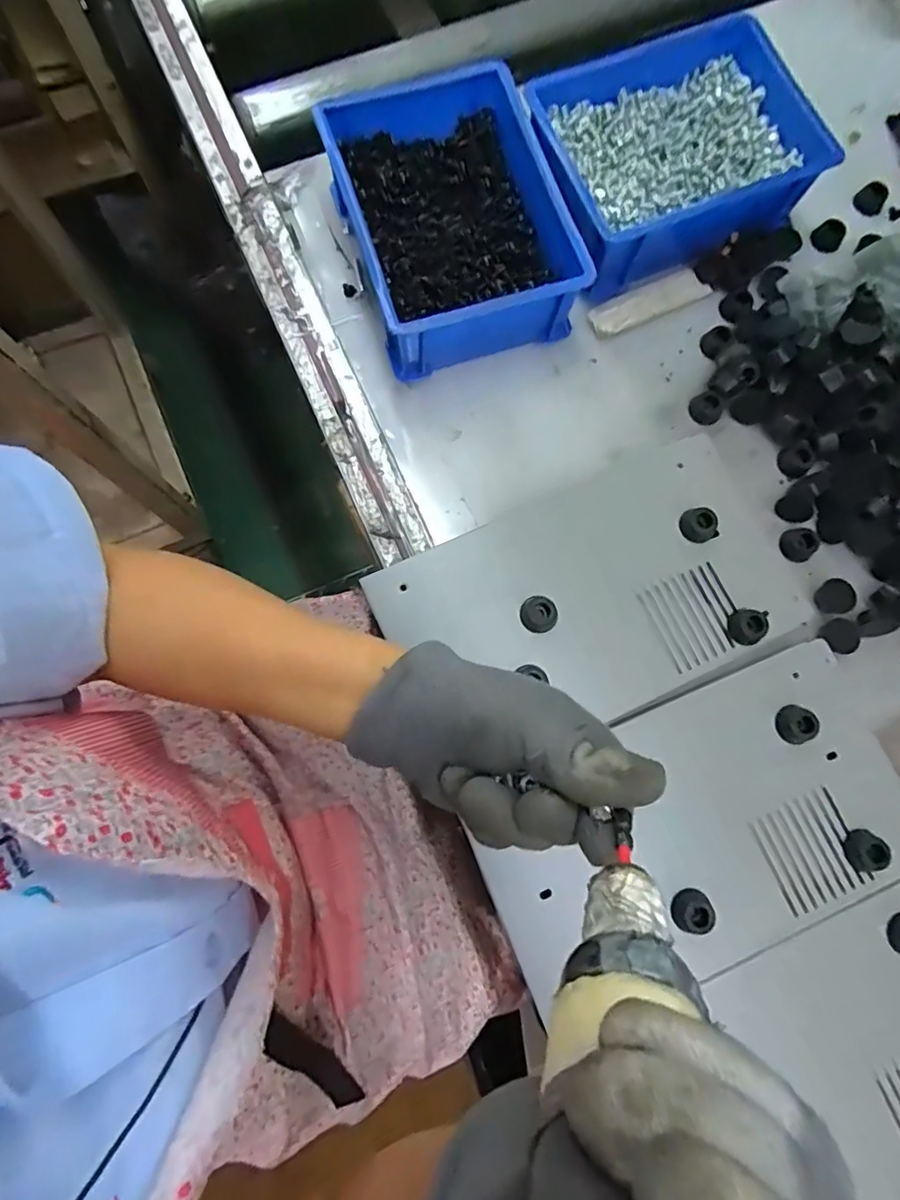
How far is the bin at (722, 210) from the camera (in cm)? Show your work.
Opposite edges: (563, 200), (821, 116)
True span ≈ 20.8 cm
Span in pixels = √((821 − 563)² + (200 − 116)²) = 271 px
Focal length ≈ 570 px
Depth = focal length × true span / span in pixels = 570 × 20.8 / 271 = 43.7 cm
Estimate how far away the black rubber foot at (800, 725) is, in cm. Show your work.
Opposite edges: (774, 725), (820, 725)
True span ≈ 2.9 cm
Span in pixels = 820 − 774 = 46 px
Depth = focal length × true span / span in pixels = 570 × 2.9 / 46 = 35.9 cm
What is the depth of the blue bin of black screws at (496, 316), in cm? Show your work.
Opposite edges: (418, 80), (506, 350)
True span ≈ 21.2 cm
Span in pixels = √((506 − 418)² + (350 − 80)²) = 284 px
Depth = focal length × true span / span in pixels = 570 × 21.2 / 284 = 42.5 cm
